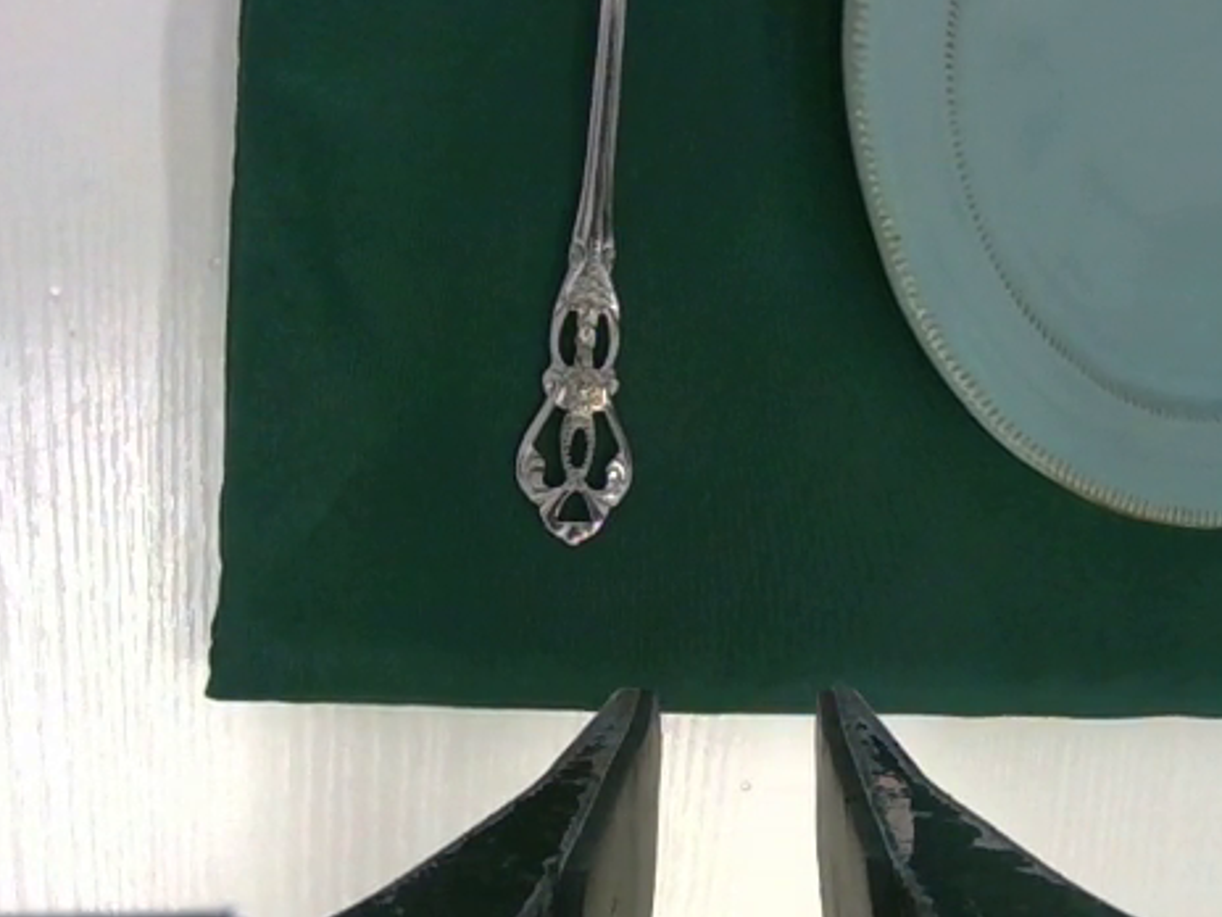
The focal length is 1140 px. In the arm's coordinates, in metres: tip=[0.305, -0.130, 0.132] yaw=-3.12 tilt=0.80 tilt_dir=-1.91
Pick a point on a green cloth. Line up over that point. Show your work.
Green cloth: at (836, 544)
Where the gripper would land: (567, 583)
Gap right in the picture ≈ 0.066 m
Gap up in the picture ≈ 0.006 m
Picture right, in the arm's axes = (cos(yaw), sin(yaw)) = (cos(-3.12), sin(-3.12)) = (-1.000, -0.022)
Picture up, in the arm's axes = (-sin(yaw), cos(yaw)) = (0.022, -1.000)
Move = gap right · picture right + gap up · picture up = 0.066 · (-1.000, -0.022) + 0.006 · (0.022, -1.000) = (-0.066, -0.007) m
Goal = tip + move = (0.305, -0.130) + (-0.066, -0.007) = (0.239, -0.137) m
Distance to move = √((-0.066)² + (-0.007)²) = 0.066 m
Already lined up (within 0.02 m)? 0.066 ≥ 0.02, so no
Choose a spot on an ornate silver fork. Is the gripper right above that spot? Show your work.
Ornate silver fork: at (572, 504)
Where the gripper would land: (567, 583)
Gap right in the picture ≈ 0.001 m
Gap up in the picture ≈ 0.018 m
Picture right, in the arm's axes = (cos(yaw), sin(yaw)) = (cos(-3.12), sin(-3.12)) = (-1.000, -0.022)
Picture up, in the arm's axes = (-sin(yaw), cos(yaw)) = (0.022, -1.000)
Move = gap right · picture right + gap up · picture up = 0.001 · (-1.000, -0.022) + 0.018 · (0.022, -1.000) = (-0.001, -0.018) m
Goal = tip + move = (0.305, -0.130) + (-0.001, -0.018) = (0.304, -0.148) m
Distance to move = √((-0.001)² + (-0.018)²) = 0.018 m
Lined up (within 0.02 m)? 0.018 < 0.02, so yes
